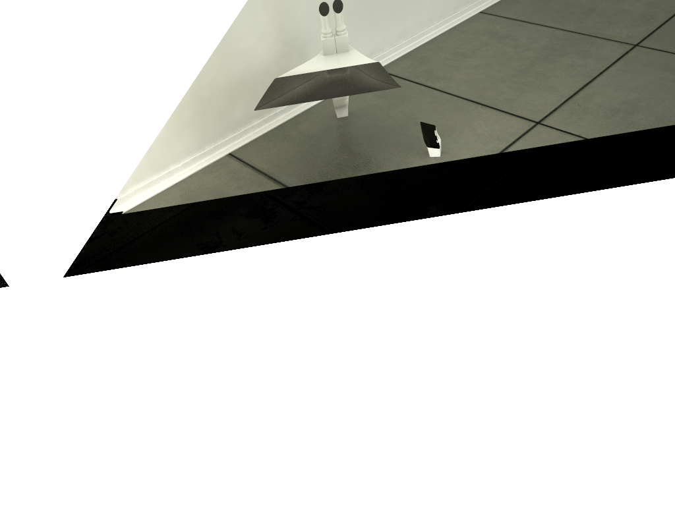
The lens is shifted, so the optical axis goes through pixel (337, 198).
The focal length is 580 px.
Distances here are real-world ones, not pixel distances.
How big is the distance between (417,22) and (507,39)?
317 mm

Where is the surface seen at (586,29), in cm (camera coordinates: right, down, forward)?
(86, -58, 201)

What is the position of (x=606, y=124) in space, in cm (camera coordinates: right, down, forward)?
(71, -20, 154)

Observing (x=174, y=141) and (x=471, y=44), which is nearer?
(x=174, y=141)

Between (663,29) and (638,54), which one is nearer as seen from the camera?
(638,54)

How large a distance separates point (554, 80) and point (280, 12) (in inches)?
33.1

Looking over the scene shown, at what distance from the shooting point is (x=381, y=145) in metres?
1.59

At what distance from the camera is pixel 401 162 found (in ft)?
4.97

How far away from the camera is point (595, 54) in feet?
6.10

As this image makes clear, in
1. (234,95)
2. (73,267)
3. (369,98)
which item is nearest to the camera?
(73,267)

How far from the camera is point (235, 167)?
1.59 metres

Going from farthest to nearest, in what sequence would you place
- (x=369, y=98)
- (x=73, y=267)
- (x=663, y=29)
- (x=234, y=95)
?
(x=663, y=29) → (x=369, y=98) → (x=234, y=95) → (x=73, y=267)

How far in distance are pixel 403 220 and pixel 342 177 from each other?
0.62 feet

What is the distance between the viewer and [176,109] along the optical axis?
59.6 inches

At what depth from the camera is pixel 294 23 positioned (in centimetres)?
167

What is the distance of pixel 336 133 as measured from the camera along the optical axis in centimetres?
167

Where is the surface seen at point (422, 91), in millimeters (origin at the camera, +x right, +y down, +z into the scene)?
(263, -331, 1805)

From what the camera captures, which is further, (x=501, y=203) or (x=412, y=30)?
(x=412, y=30)

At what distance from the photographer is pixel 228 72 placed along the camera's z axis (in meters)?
1.58

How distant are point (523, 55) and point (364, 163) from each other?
0.76 m

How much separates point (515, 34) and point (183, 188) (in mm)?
1277

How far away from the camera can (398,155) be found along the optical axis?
5.07ft

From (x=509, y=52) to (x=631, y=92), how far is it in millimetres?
432
